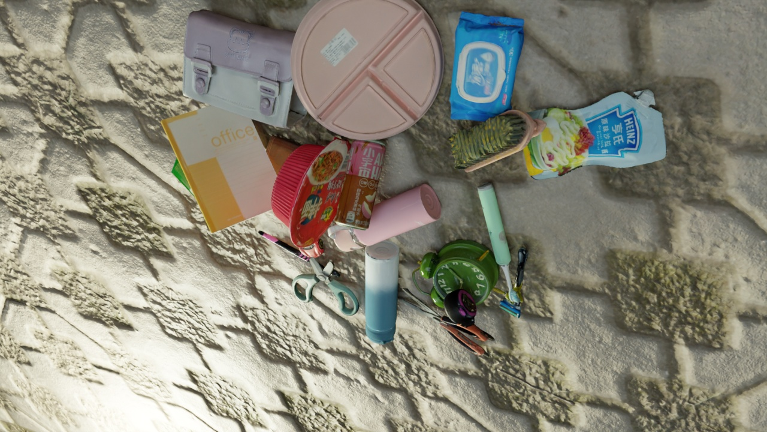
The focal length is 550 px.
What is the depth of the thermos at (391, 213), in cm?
95.5
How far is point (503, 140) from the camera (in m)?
0.768
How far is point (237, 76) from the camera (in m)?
0.838
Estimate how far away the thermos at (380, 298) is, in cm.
105.5
